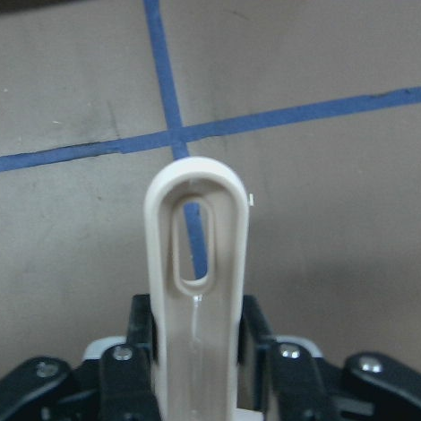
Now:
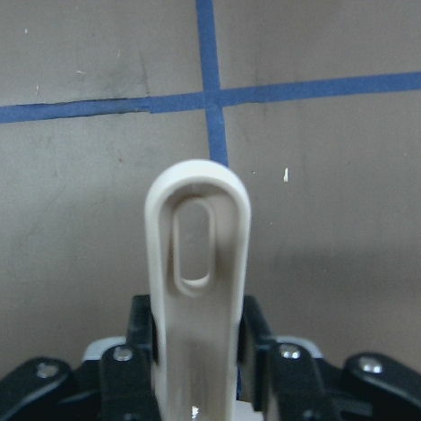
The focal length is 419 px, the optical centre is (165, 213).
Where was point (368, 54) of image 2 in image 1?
[315, 83]
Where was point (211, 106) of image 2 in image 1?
[176, 142]
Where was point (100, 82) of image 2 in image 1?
[75, 130]
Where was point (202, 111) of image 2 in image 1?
[169, 148]
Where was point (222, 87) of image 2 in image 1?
[184, 125]
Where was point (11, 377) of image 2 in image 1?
on the gripper
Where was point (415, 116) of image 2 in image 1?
[363, 136]
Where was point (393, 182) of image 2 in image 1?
[349, 197]
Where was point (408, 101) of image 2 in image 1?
[356, 122]
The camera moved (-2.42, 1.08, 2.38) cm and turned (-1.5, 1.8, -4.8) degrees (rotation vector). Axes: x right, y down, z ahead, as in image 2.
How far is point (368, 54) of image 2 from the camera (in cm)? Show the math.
In image 1: (315, 83)
Lens distortion: small
With the camera's turn undone = (315, 83) rotated by (1.5, -1.8, 4.8) degrees = (312, 85)
Shift in x = 312 - 368 = -56 px
Pixels from centre = 312 - 165 = 147 px
Depth = (focal length * move right - pixels from centre * move ahead) / shift = (419 * (-2.42) - 147 * 2.38) / (-56) = (-1013.98 - 349.86) / (-56) = -1363.84 / (-56) = 24.4 cm
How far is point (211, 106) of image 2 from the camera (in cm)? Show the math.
In image 1: (176, 142)
Lens distortion: small
With the camera's turn undone = (176, 142) rotated by (1.5, -1.8, 4.8) degrees = (169, 131)
Shift in x = 169 - 211 = -42 px
Pixels from centre = 169 - 165 = 4 px
Depth = (focal length * move right - pixels from centre * move ahead) / shift = (419 * (-2.42) - 4 * 2.38) / (-42) = (-1013.98 - 9.52) / (-42) = -1023.5 / (-42) = 24.4 cm
